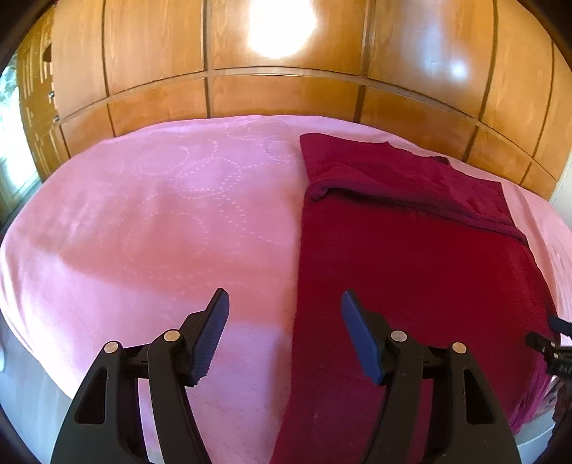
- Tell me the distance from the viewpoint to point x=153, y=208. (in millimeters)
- 235 millimetres
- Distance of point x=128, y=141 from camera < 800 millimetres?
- Yes
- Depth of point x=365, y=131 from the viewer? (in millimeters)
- 454 millimetres
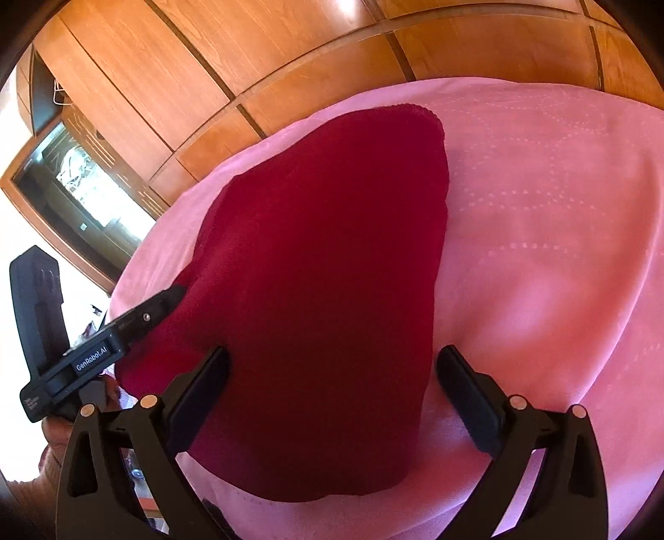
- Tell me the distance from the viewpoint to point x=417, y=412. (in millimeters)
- 96 millimetres
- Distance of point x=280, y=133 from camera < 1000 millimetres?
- Yes
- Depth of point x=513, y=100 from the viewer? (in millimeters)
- 202 millimetres
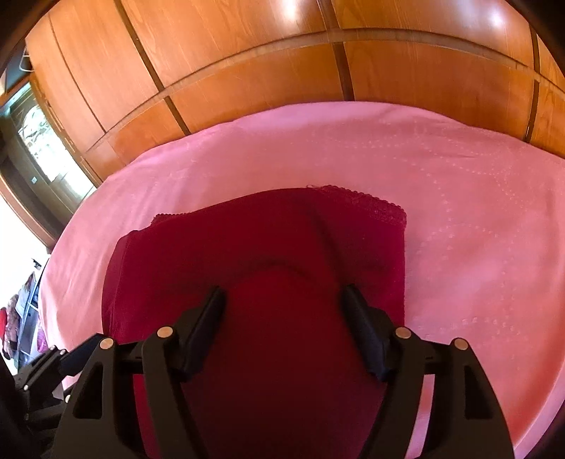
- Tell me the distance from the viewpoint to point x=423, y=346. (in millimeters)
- 61 millimetres
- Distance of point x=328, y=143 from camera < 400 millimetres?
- Yes
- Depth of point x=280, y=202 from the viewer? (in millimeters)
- 144 millimetres
